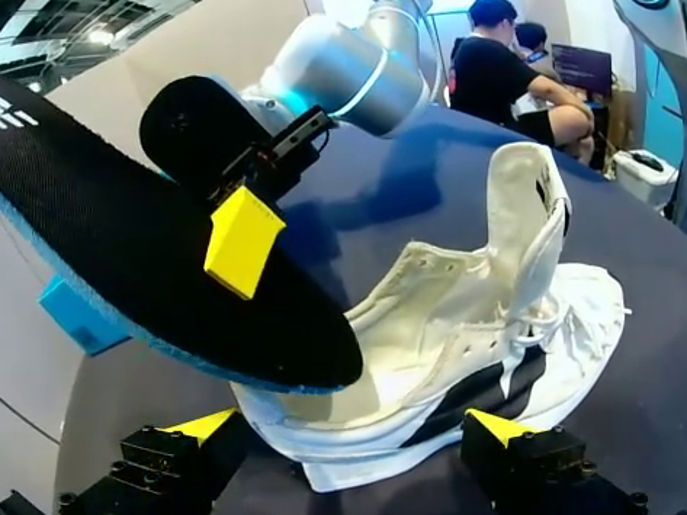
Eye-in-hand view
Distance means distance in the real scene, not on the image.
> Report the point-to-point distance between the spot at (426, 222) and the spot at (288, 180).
0.247 m
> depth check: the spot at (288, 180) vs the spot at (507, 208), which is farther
the spot at (288, 180)
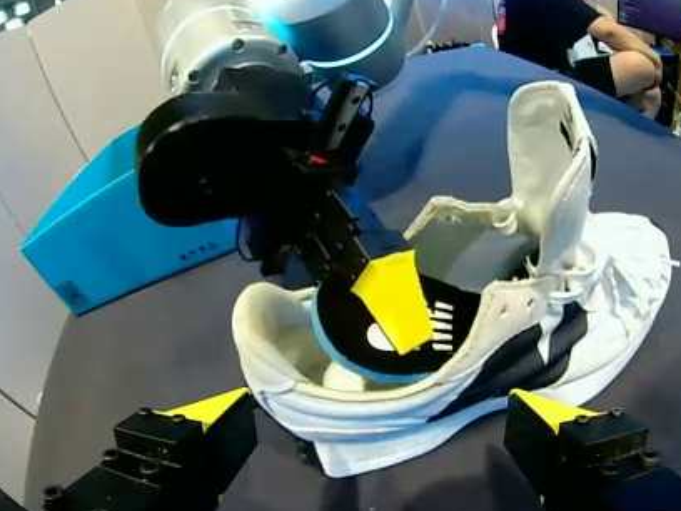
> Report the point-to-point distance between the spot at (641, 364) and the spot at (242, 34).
0.348 m
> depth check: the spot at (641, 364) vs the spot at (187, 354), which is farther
the spot at (187, 354)
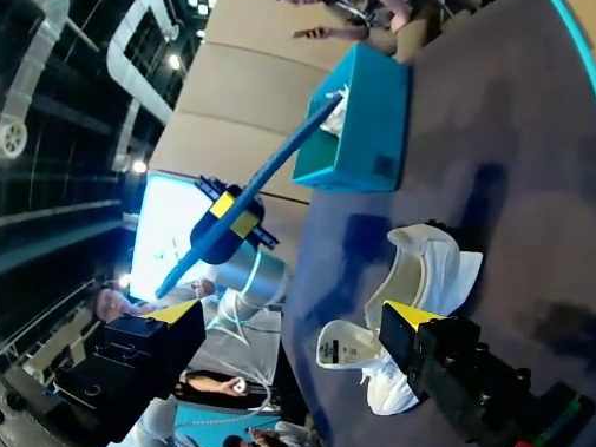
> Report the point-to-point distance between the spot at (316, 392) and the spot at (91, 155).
5.407 m
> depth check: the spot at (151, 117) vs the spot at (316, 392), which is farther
the spot at (151, 117)
